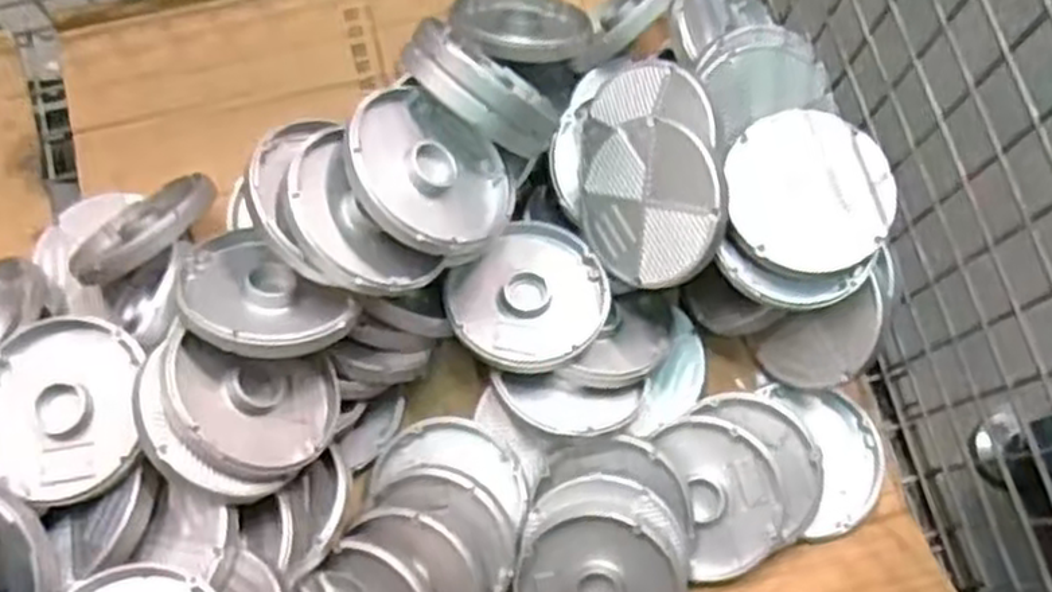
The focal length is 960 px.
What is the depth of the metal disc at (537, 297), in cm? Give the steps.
Edges: (465, 346), (589, 247)
Actual size ≈ 13.8 cm
Size in the image = √((589 - 465)² + (346 - 247)²) = 159 px
Distance from the camera = focal length · actual size / size in the image = 960 · 13.8 / 159 = 83.3 cm
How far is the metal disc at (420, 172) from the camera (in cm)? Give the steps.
Edges: (351, 117), (502, 230)
Actual size ≈ 14.8 cm
Size in the image = √((502 - 351)² + (230 - 117)²) = 189 px
Distance from the camera = focal length · actual size / size in the image = 960 · 14.8 / 189 = 75.2 cm
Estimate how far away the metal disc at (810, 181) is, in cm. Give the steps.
Edges: (727, 191), (897, 191)
Actual size ≈ 13.8 cm
Size in the image = 897 - 727 = 170 px
Distance from the camera = focal length · actual size / size in the image = 960 · 13.8 / 170 = 77.9 cm
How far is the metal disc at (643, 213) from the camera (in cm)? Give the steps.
Edges: (652, 116), (652, 289)
Actual size ≈ 14.5 cm
Size in the image = 289 - 116 = 173 px
Distance from the camera = focal length · actual size / size in the image = 960 · 14.5 / 173 = 80.5 cm
